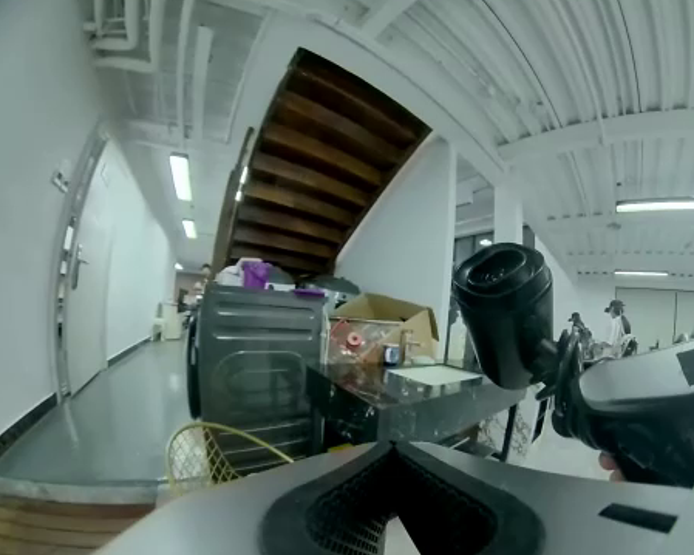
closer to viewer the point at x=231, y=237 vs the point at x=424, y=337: the point at x=424, y=337
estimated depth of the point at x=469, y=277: 14.9 centimetres
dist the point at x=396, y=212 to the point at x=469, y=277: 224.8 centimetres
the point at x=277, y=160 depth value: 205.5 centimetres
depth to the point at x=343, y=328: 105.3 centimetres
